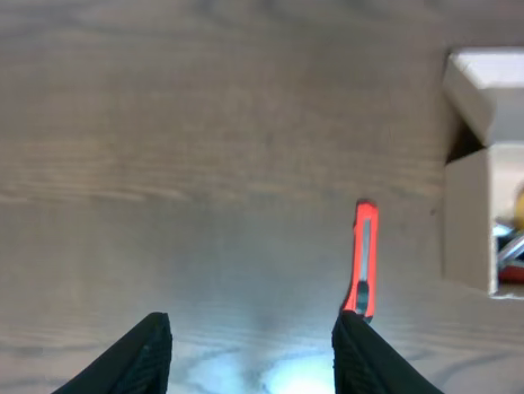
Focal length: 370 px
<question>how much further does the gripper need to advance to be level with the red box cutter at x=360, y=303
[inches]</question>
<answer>About 10.3 in.</answer>
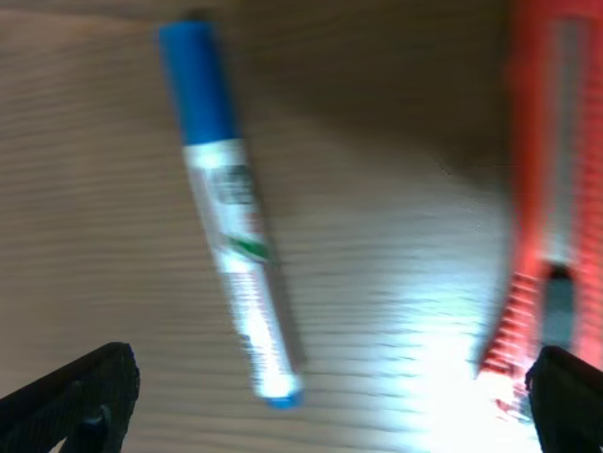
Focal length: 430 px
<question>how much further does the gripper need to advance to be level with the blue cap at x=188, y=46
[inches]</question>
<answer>About 2.8 in.</answer>
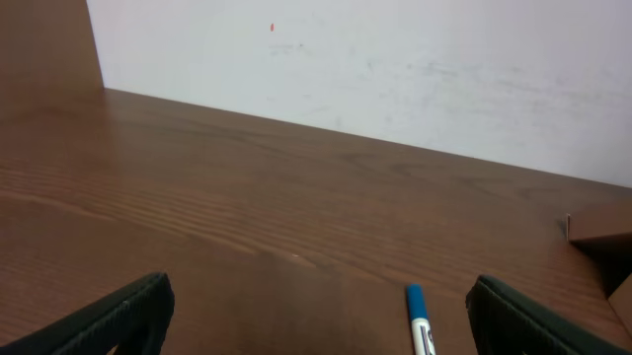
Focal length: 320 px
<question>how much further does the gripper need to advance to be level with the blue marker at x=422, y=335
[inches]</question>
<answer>About 4.1 in.</answer>
